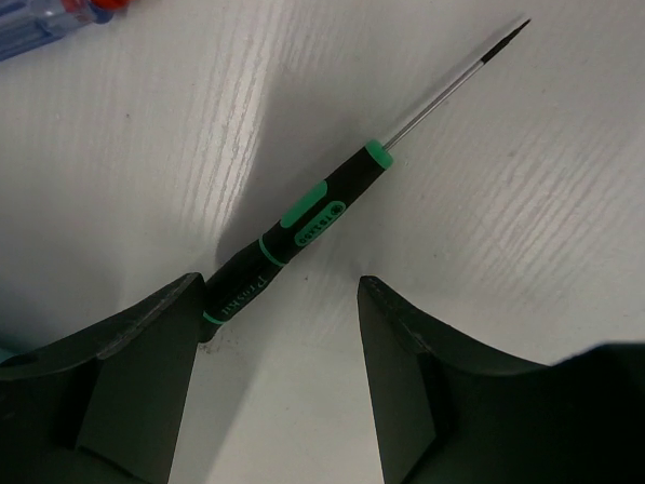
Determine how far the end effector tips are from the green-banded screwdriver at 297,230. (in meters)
0.026 meters
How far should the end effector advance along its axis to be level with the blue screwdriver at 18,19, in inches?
1.7 inches
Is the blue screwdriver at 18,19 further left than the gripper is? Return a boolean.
True
